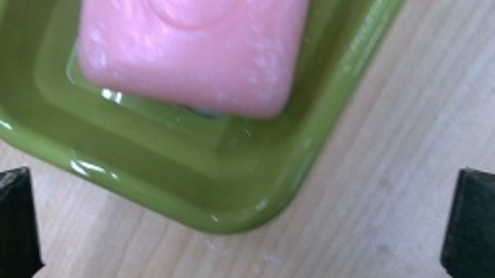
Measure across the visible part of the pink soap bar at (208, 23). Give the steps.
Physical size ≈ 4.8 cm
Edges: (83, 12), (299, 31)
Size in pixels = √((299 - 83)² + (31 - 12)²) = 217 px
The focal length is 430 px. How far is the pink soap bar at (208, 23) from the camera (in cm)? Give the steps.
Distance from the camera = focal length × physical size / size in pixels = 430 × 4.8 / 217 = 9.5 cm
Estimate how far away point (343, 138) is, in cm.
13.9
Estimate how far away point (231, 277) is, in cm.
15.7
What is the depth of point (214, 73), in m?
0.093
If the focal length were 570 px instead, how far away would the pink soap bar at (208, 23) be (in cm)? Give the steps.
Distance from the camera = focal length × physical size / size in pixels = 570 × 4.8 / 217 = 12.6 cm
